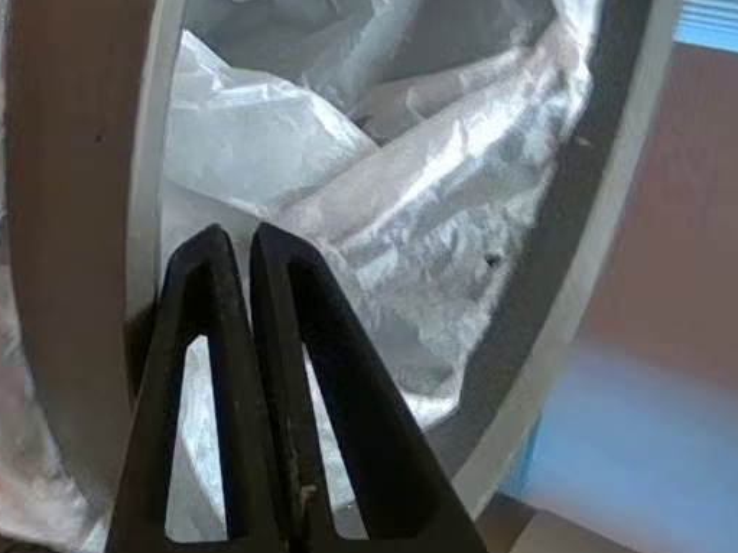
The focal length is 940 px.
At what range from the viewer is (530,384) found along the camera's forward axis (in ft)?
0.92

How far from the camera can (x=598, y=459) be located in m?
1.54

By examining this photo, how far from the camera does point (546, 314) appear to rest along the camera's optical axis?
286 mm

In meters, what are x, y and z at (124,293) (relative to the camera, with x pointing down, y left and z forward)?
(0.002, 0.029, 0.110)

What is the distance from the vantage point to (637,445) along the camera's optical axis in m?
1.50

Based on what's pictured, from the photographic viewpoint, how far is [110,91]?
10.4cm

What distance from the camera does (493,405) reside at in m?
0.27

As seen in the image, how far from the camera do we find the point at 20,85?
10.9 centimetres

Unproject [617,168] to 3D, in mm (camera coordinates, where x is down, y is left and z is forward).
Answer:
(-32, -70, 300)

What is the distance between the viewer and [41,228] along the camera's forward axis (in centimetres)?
11.4
